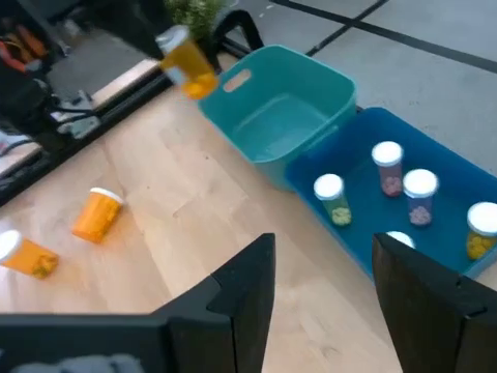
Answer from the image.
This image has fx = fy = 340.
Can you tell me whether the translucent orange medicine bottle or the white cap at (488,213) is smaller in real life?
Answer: The white cap
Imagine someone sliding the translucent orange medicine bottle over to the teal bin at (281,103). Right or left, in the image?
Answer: Right
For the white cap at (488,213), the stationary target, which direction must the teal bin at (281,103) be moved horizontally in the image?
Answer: Right
